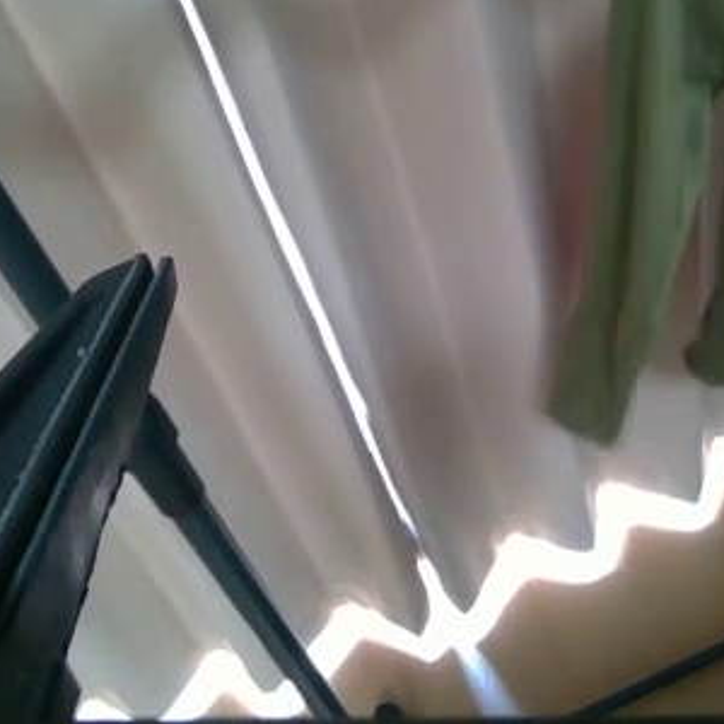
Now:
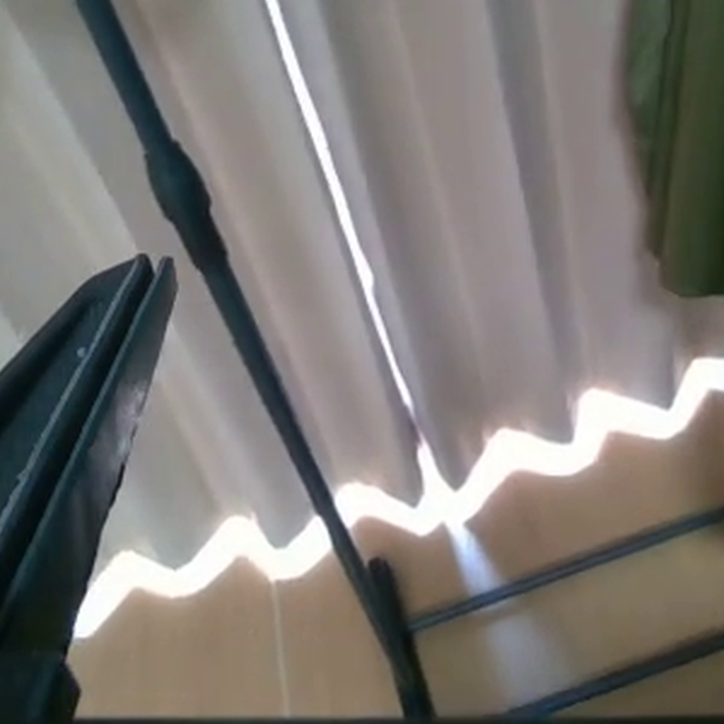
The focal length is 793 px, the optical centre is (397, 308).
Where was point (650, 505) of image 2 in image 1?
[681, 606]
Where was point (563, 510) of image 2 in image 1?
[586, 622]
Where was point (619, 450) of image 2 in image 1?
[643, 546]
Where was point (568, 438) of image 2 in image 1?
[588, 541]
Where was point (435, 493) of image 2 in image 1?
[442, 616]
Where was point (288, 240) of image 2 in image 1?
[263, 371]
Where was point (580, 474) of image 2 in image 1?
[603, 579]
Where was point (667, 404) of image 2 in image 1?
[694, 495]
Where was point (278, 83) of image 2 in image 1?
[243, 197]
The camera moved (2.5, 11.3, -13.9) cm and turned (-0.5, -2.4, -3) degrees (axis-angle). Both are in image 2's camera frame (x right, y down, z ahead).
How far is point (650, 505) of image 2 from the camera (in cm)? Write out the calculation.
Same point in image 1: (681, 606)
Lens distortion: small
Without the rotation = (681, 606) rotated by (0.5, 2.4, 3) degrees = (702, 618)
Parallax in y = 618 − 505 = 113 px
Pixels from centre = 618 − 308 = 310 px
Depth = (focal length × move down − pixels from centre × move ahead) / parallax = (793 × 11.3 − 310 × (-13.9)) / 113 = (8960.9 − (-4309)) / 113 = 13269.9 / 113 = 117.4 cm
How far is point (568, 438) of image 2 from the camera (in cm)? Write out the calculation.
Same point in image 1: (588, 541)
Lens distortion: small
Without the rotation = (588, 541) rotated by (0.5, 2.4, 3) degrees = (611, 547)
Parallax in y = 547 − 438 = 109 px
Pixels from centre = 547 − 308 = 239 px
Depth = (focal length × move down − pixels from centre × move ahead) / parallax = (793 × 11.3 − 239 × (-13.9)) / 109 = (8960.9 − (-3322.1)) / 109 = 12283 / 109 = 112.7 cm
